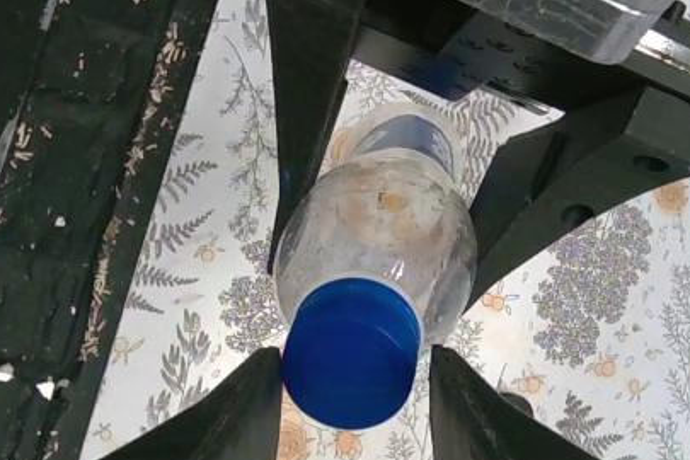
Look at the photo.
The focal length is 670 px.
Question: Across, is the blue bottle cap at x=355, y=334 bigger than 0.06 m?
A. No B. Yes
Answer: A

